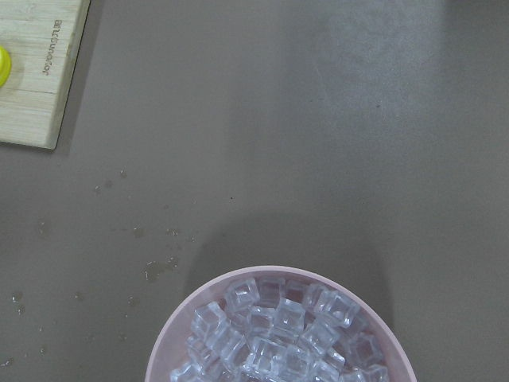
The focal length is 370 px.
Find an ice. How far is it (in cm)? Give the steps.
Pixel: (271, 286)
Edges: (259, 292), (284, 292)
Apparent span = 284 − 259 = 25 px
Real span ≈ 2.1 cm
Depth = focal length × real span / apparent span = 370 × 2.1 / 25 = 31.1 cm
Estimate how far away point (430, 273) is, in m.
0.335
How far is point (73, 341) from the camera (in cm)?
40.7
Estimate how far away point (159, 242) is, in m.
0.398
